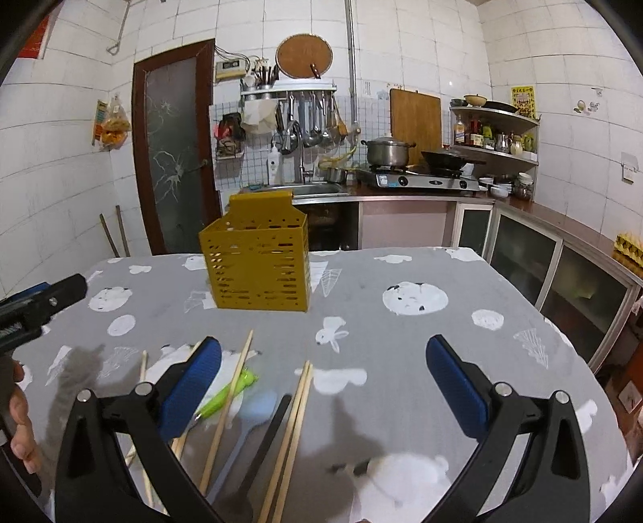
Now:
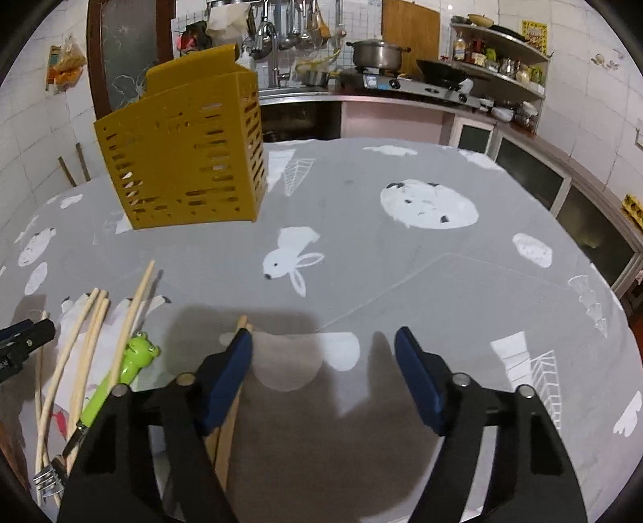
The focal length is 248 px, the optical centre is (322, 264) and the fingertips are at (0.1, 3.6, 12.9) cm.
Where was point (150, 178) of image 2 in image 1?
[240, 279]
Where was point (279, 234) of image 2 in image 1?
[323, 320]
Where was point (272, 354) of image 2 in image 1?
[323, 378]
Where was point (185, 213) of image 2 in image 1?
[262, 303]
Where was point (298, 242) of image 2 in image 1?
[334, 325]
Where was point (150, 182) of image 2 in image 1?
[239, 281]
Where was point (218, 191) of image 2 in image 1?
[285, 293]
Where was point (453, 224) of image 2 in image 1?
[427, 310]
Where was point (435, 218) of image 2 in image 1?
[415, 308]
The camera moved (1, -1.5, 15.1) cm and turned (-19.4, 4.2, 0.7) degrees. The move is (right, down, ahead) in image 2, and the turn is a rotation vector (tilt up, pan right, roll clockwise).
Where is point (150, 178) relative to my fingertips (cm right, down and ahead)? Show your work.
In image 1: (240, 279)
Lens distortion: too large to triangulate
Estimated depth ~ 17.4 cm
Right of the camera ~ -15.5 cm
Down from the camera ~ -7.7 cm
From the fingertips = (right, down, depth) - fingertips = (-15.5, -7.7, 17.4) - (0.1, 3.6, 12.9) = (-15.6, -11.3, 4.5) cm
Would closing now pinch that exact spot? no
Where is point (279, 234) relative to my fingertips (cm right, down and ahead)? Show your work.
In image 1: (323, 320)
Lens distortion: small
Corrected for the turn = (323, 320) rotated by (19.4, -4.2, -0.7) degrees = (305, 235)
Disparity in x = 305 - 279 = 26 px
Pixels from centre = 305 - 322 = -17 px
Depth = (focal length * move right - pixels from centre * move ahead) / disparity = (248 * 1 - (-17) * 15.1) / 26 = (248 - (-256.7)) / 26 = 504.7 / 26 = 19.4 cm
Right of the camera = (x - centre x) * depth / focal length = (279 - 322) * 19.4 / 248 = -3.4 cm
Down from the camera = (y - centre y) * depth / focal length = (234 - 264) * 19.4 / 248 = -2.3 cm
From the fingertips = (right, down, depth) - fingertips = (-3.4, -2.3, 19.4) - (0.1, 3.6, 12.9) = (-3.5, -5.9, 6.5) cm
Would closing now pinch that exact spot? no
